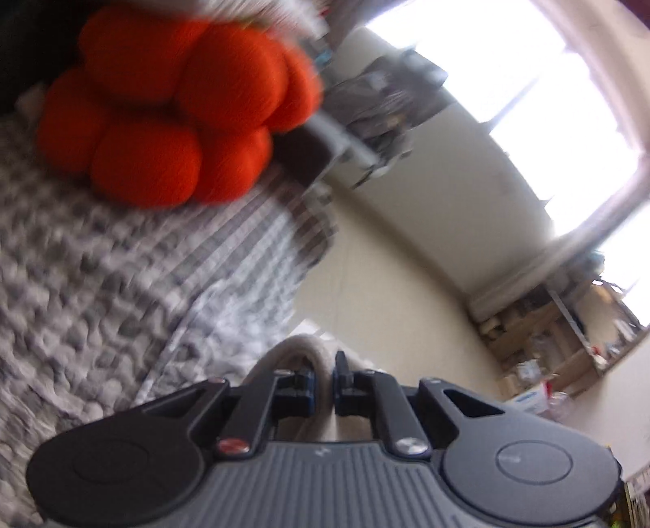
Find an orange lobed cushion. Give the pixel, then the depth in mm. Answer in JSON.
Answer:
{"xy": [175, 110], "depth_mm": 272}

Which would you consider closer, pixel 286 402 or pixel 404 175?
pixel 286 402

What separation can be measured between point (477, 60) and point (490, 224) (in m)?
1.250

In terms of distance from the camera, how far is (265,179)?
1.785 ft

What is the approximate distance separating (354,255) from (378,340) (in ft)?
1.787

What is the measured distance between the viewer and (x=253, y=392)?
0.087 m

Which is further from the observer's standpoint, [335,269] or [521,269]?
[521,269]

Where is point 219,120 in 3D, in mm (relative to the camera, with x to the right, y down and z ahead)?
(-113, -181, 285)

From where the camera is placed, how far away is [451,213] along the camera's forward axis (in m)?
2.062

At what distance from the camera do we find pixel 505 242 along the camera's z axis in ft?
6.848

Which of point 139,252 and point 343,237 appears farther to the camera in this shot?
point 343,237

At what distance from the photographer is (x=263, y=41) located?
264 millimetres

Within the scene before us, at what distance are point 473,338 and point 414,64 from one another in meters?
1.929

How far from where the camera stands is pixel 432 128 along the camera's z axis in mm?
1770

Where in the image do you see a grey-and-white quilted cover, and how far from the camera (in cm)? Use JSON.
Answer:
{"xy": [102, 284], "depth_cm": 21.3}

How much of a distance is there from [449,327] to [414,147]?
4.071 ft

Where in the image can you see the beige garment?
(297,351)

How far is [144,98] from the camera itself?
0.234 meters

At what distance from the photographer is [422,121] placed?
4.262 ft

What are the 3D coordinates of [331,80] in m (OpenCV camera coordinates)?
(0.049, -1.068, 1.318)
